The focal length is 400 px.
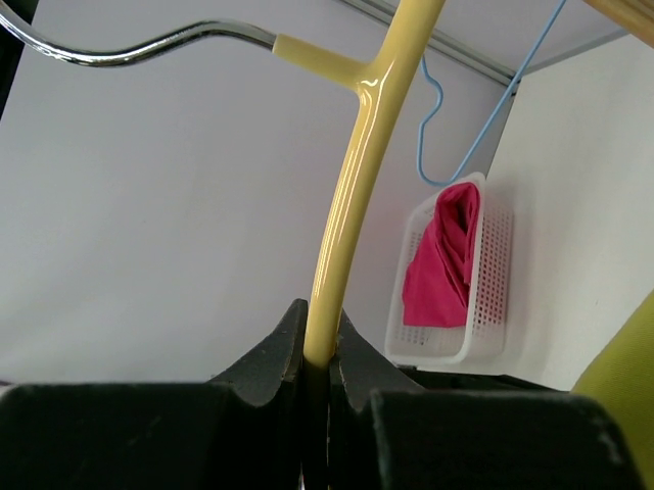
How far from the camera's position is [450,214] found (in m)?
0.72

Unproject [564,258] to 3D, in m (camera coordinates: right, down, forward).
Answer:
(0.366, 0.016, 0.612)

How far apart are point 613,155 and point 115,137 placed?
0.85m

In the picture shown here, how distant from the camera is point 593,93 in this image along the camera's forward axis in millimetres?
660

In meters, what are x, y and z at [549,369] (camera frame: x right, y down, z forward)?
(0.321, 0.175, 0.573)

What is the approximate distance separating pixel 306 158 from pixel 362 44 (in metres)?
0.27

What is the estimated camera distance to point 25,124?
2.365ft

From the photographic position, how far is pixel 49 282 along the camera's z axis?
765 mm

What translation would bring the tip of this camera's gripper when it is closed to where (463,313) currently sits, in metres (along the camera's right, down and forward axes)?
(0.242, 0.095, 0.550)

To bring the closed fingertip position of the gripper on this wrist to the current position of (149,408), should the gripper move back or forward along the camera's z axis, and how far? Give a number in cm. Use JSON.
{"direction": "back", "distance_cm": 11.7}

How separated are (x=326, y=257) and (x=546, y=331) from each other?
626mm

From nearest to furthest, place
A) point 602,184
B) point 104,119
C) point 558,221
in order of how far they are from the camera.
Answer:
point 602,184, point 558,221, point 104,119

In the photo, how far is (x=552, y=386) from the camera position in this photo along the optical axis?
22.10 inches

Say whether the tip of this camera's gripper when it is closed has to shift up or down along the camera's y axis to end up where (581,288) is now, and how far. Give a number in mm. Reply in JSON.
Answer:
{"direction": "down", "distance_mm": 37}

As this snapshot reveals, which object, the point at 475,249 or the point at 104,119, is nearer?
the point at 475,249

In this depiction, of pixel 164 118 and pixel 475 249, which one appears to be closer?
pixel 475 249

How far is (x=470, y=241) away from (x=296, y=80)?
0.48 meters

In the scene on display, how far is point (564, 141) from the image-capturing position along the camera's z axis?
68.6 centimetres

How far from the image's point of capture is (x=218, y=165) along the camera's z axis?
808 millimetres

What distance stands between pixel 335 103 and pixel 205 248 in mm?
408

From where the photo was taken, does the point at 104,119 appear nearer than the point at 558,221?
No

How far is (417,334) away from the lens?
851 millimetres

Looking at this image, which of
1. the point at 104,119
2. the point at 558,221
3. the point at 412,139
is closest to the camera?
the point at 558,221

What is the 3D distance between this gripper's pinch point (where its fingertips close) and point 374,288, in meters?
0.79

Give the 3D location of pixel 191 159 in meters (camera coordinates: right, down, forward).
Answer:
(-0.269, -0.177, 0.794)

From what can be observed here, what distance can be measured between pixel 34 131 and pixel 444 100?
0.83 meters

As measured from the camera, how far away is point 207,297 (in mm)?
840
